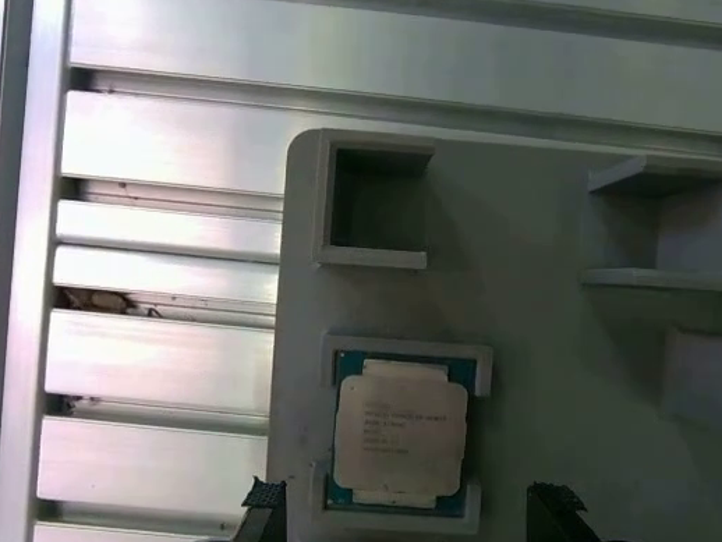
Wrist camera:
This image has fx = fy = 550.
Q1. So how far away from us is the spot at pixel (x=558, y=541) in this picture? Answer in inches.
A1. Around 5 inches.

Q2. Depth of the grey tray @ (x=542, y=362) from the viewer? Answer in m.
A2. Estimated at 0.20 meters.

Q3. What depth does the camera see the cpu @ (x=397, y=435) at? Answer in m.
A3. Roughly 0.18 meters.

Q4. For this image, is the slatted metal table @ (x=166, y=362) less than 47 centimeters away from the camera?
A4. yes

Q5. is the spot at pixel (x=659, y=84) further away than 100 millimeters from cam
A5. yes

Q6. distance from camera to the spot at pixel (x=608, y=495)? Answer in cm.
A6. 20 centimeters or so.

